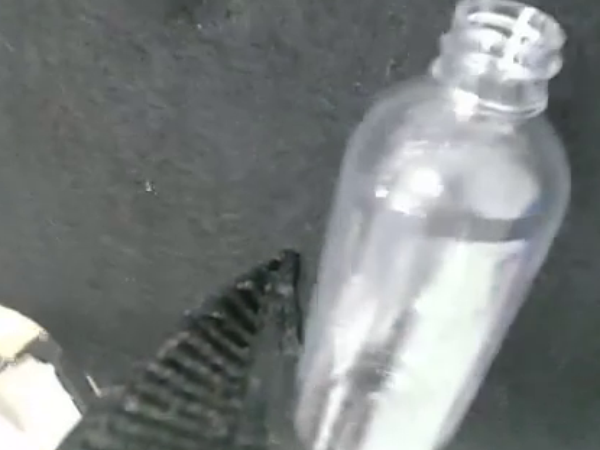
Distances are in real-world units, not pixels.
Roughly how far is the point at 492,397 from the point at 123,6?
0.140 metres

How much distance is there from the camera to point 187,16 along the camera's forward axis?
142 millimetres

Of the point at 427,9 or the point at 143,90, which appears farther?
the point at 143,90

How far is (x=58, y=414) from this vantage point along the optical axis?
24.6 cm

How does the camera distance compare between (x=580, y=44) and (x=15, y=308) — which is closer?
(x=580, y=44)

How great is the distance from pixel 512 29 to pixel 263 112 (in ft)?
0.197

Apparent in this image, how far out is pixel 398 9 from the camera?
127 millimetres

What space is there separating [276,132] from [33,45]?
0.061 m

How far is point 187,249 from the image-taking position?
18.5cm

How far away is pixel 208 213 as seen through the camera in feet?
0.573

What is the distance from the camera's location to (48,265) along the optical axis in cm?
20.6

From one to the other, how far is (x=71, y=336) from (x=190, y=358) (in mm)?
133

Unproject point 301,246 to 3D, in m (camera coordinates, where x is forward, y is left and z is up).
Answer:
(0.172, 0.000, -0.006)

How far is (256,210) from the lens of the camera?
0.556 feet

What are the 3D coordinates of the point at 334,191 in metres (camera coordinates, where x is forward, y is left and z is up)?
(0.157, -0.008, 0.008)

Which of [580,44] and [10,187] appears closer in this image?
[580,44]

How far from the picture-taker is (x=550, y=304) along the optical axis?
0.160 m

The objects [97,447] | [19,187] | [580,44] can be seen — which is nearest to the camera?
[97,447]

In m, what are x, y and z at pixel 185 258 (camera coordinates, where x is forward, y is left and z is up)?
(0.187, 0.032, -0.009)

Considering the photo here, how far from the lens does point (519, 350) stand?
0.562ft

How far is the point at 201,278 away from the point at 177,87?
2.35 inches

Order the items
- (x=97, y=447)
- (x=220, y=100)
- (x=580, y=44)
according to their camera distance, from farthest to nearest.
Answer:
(x=220, y=100)
(x=580, y=44)
(x=97, y=447)
